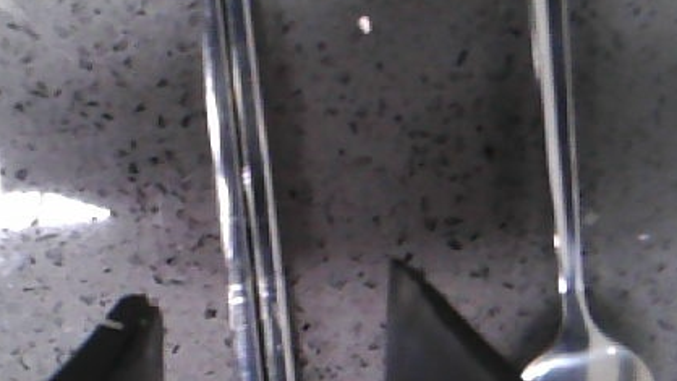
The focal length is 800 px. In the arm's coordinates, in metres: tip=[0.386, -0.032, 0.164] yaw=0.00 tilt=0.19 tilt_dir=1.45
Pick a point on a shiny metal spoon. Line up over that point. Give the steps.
Shiny metal spoon: at (587, 370)
Spot straight below the gripper: (275, 246)
Gap right in the image ~ 0.066 m
Gap up in the image ~ -0.029 m
Image right, in the arm's axes = (cos(yaw), sin(yaw)) = (cos(0.00), sin(0.00)) = (1.000, 0.000)
Image up, in the arm's axes = (-sin(yaw), cos(yaw)) = (0.000, 1.000)
Move = gap right * image right + gap up * image up = 0.066 * (1.000, 0.000) + (-0.029) * (0.000, 1.000) = (0.066, -0.029) m
Target = tip + move = (0.386, -0.032) + (0.066, -0.029) = (0.452, -0.061) m
Distance to move = sqrt(0.066**2 + (-0.029)**2) = 0.072 m
Lined up before the move (within 0.02 m)? 0.072 >= 0.02, so no
